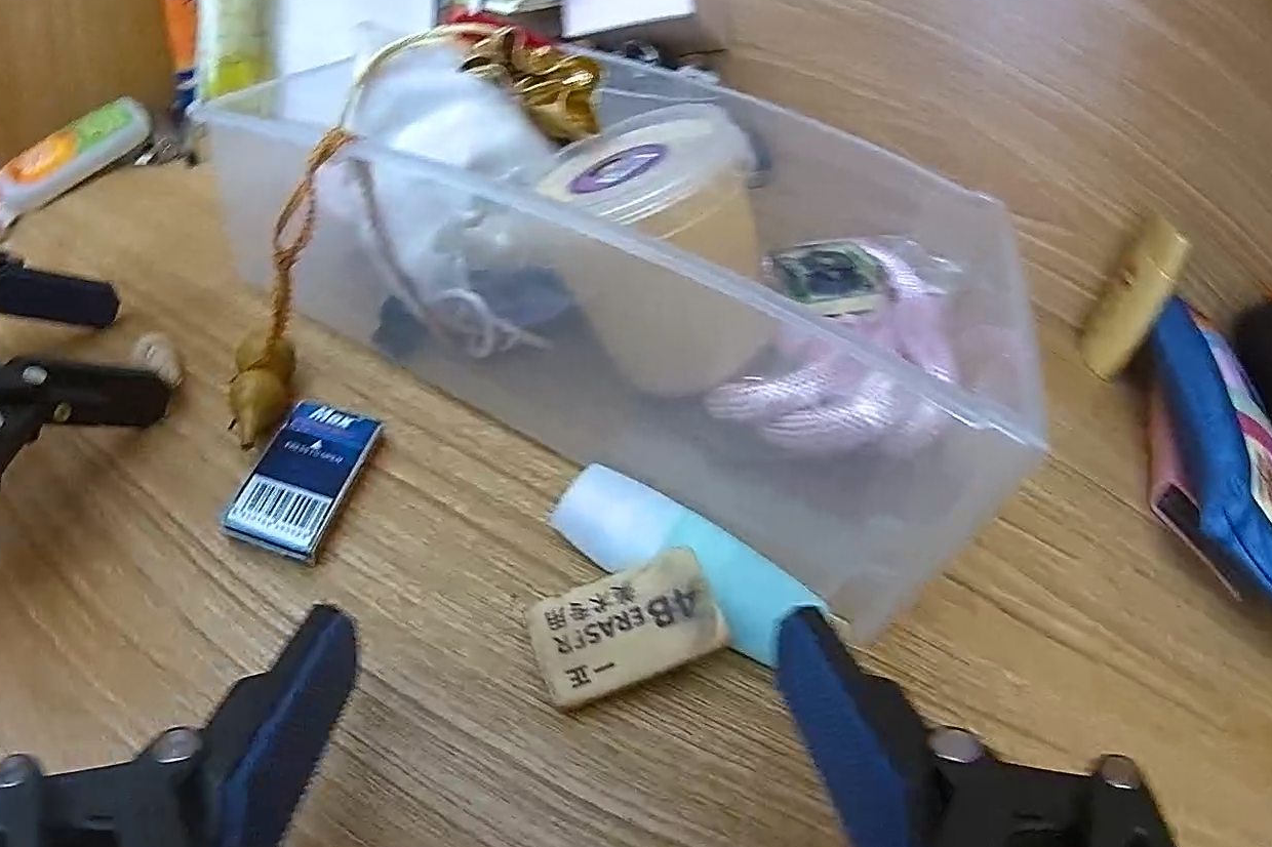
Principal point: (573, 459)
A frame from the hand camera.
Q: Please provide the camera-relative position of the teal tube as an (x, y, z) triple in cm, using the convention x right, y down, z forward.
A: (2.7, 1.9, 14.8)
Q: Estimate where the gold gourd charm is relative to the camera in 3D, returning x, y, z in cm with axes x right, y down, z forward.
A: (-8.7, -2.1, 16.6)
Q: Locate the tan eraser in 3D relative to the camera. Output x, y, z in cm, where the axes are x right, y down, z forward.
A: (1.3, 3.9, 12.8)
